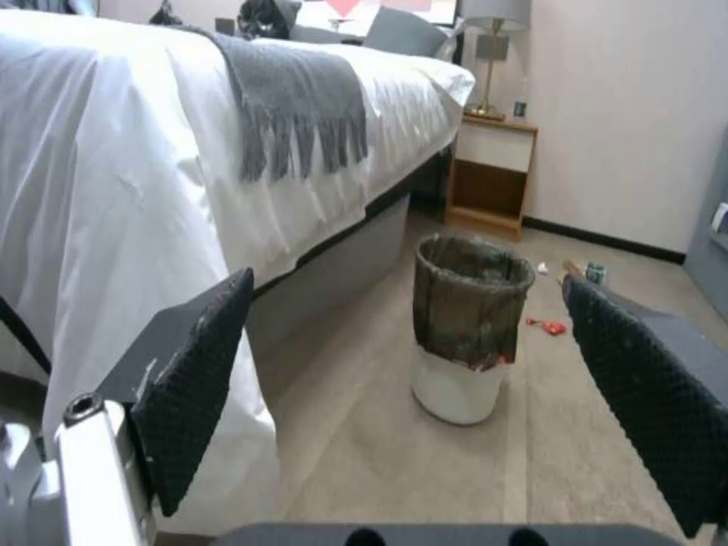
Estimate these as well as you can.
Input: what depth is the spot at pixel (670,152) at
Use centimeters.
Output: 177.8
Input: Calculate the distance from the spot at pixel (400,79) to the spot at pixel (500,114). Use centimeters.
Output: 89.9
Input: Tell which is farther away: the spot at pixel (400,79) or the spot at pixel (500,114).
Output: spot at pixel (500,114)
Input: Distance of the spot at pixel (474,103) from the lens in centimeters?
Output: 201.6
Input: I need to know if the spot at pixel (669,378) is closer than 3 cm to the camera. True or false?
Output: false
